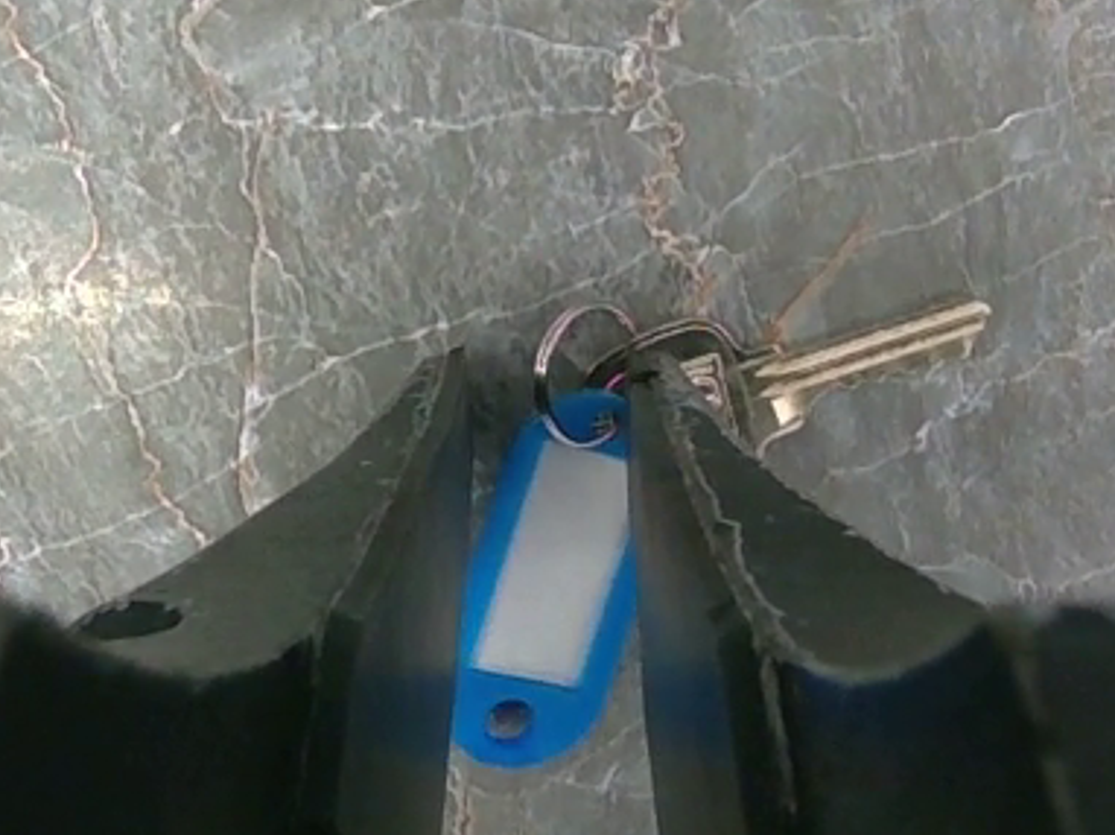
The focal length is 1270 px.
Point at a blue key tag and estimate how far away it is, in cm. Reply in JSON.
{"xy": [553, 559], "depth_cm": 15.2}
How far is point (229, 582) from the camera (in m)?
0.08
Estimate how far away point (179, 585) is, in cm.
8.1
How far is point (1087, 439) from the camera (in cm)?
17.1
